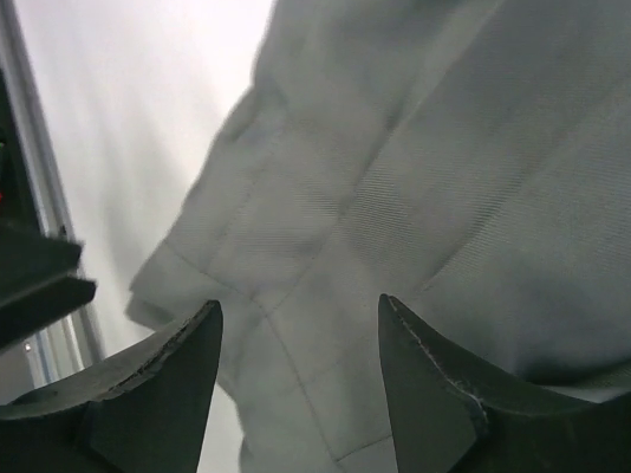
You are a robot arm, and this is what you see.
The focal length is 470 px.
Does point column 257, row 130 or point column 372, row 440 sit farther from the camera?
I think point column 257, row 130.
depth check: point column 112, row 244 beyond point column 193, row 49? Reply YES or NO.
YES.
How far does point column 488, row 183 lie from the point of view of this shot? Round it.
Around 6 inches.
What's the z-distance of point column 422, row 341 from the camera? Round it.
It's 4 inches away.
